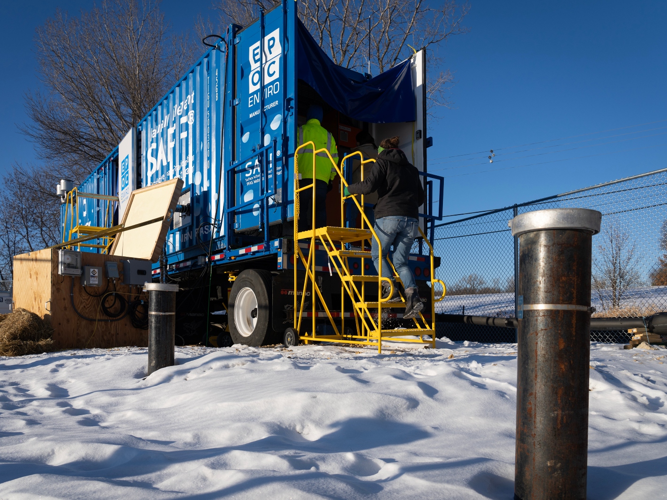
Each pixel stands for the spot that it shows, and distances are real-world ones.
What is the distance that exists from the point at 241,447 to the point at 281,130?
483 cm

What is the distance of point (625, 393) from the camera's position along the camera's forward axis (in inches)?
130

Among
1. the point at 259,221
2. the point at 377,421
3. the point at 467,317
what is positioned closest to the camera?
the point at 377,421

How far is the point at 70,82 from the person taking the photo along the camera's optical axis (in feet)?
72.1

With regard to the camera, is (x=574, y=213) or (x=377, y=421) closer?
(x=574, y=213)

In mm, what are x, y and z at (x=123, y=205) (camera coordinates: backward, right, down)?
(-11914, -4769, -1022)

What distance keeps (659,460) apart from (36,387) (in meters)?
4.12

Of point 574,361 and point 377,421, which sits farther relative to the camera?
point 377,421

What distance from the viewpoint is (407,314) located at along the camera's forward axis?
5.45 meters

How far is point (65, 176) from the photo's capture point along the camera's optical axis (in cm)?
2495

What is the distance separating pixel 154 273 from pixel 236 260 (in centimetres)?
367

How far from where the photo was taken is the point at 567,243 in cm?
188

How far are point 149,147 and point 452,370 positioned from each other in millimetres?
8624

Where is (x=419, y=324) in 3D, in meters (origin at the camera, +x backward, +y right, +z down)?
(-8.00, 1.30, 1.12)

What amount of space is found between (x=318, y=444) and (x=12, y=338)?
5.42 metres

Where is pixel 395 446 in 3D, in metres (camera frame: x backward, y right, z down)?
(-2.39, 0.28, 0.89)

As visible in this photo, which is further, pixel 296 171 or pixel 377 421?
pixel 296 171

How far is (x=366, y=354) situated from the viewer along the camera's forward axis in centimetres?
525

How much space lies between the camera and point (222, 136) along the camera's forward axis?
7621mm

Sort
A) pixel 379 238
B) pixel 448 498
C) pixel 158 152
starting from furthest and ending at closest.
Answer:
pixel 158 152
pixel 379 238
pixel 448 498

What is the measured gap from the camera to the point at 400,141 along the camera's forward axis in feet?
26.7

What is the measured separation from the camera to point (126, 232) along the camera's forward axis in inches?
350

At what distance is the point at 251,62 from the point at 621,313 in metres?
7.19
